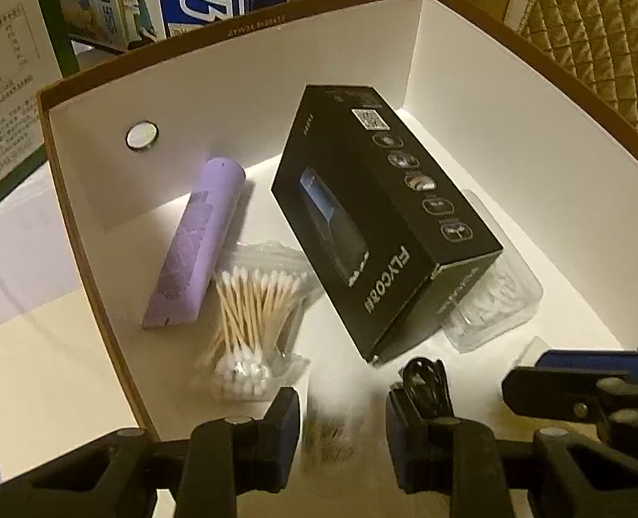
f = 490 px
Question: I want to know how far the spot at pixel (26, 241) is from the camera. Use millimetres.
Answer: 299

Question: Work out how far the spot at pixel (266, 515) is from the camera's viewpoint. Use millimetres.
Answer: 210

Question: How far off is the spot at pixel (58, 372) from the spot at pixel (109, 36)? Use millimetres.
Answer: 323

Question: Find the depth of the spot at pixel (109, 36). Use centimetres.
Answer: 40.6

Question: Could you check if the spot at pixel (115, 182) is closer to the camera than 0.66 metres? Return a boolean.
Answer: true

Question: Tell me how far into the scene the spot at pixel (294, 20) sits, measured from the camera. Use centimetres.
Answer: 25.5

